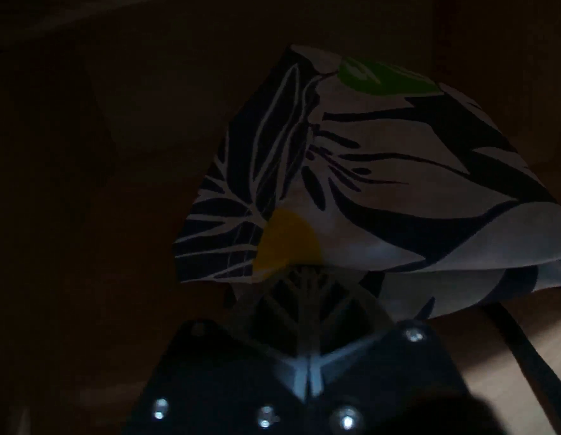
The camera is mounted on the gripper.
what depth is the point at x=144, y=186 at
I need it in centimetres. 27.4 cm
The point at x=53, y=230 — depth in centimetres? 20.0 cm
Please give distance of the point at x=144, y=186 from the point at x=53, y=230. I need it in centimetres. 8.8 cm
From this vantage point, how far off is the point at x=191, y=25 in centimetres? 26.9 cm
I want to know how far the point at x=248, y=204 is from the camera. I need it in centimetres. 13.6 cm
Could you estimate how far the point at x=531, y=91 is from the camera in centimetres? 20.4 cm
